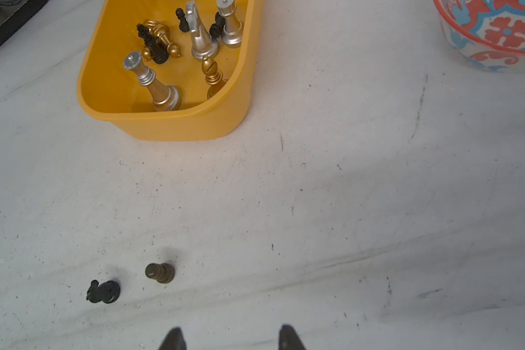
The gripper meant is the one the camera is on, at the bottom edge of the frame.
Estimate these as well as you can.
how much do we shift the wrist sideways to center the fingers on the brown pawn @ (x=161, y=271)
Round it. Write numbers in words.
left six centimetres
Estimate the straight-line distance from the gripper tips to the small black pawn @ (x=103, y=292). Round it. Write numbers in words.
twenty centimetres
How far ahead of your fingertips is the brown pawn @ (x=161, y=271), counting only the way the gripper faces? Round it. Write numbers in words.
twelve centimetres
